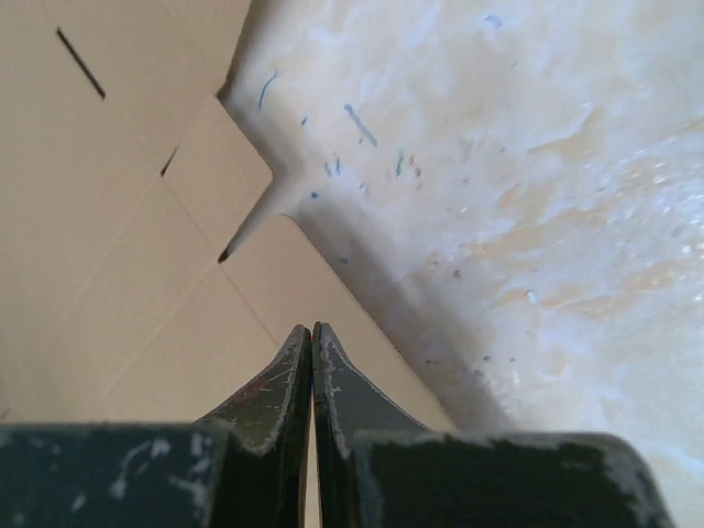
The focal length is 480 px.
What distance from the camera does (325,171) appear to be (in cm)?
22.4

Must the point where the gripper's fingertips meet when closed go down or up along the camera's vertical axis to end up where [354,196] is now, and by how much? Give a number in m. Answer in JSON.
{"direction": "up", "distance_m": 0.052}

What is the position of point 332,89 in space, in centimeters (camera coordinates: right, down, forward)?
(-0.9, -8.0, 21.8)

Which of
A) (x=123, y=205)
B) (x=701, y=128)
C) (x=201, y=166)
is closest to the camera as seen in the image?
(x=701, y=128)

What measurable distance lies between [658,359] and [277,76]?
0.657 feet

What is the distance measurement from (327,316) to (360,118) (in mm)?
90

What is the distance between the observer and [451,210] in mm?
201

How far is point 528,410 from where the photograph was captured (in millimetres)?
197

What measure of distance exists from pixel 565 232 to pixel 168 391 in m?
0.23

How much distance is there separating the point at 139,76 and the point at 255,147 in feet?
0.30

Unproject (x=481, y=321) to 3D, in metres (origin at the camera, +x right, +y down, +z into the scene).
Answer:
(0.053, 0.024, 0.201)

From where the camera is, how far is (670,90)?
16.7 cm

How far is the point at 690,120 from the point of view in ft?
0.54

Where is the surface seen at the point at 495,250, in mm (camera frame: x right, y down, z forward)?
(58, -6, 196)

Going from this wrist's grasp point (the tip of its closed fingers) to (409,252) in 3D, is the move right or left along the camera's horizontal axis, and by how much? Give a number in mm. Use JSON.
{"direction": "right", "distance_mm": 37}

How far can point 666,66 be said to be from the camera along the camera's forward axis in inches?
6.56

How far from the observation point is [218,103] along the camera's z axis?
0.23 meters

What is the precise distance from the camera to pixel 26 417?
349 mm

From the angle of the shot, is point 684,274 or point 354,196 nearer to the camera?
point 684,274

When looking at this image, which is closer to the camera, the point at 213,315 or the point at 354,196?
the point at 354,196

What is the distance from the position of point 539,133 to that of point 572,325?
0.244ft

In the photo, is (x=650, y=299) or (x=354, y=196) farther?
(x=354, y=196)

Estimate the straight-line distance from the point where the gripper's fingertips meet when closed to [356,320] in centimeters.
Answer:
5.6

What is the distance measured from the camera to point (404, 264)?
8.36 inches

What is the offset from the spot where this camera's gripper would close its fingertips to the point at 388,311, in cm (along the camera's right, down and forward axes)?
(2.9, 0.0, 6.9)

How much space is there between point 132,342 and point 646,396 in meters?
0.27

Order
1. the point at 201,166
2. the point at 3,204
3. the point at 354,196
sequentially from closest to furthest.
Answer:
1. the point at 354,196
2. the point at 201,166
3. the point at 3,204
